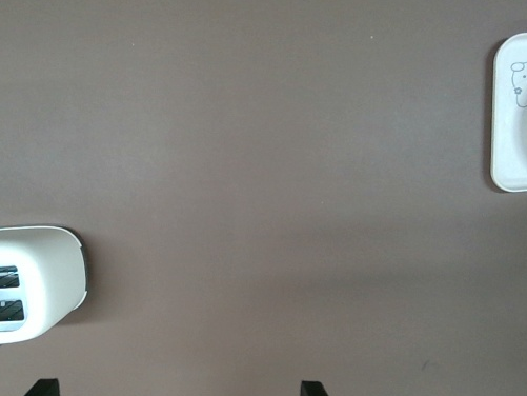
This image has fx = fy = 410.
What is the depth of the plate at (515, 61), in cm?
57.1
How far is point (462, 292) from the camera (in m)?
0.63
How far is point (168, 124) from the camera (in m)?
0.60
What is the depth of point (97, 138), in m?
0.61
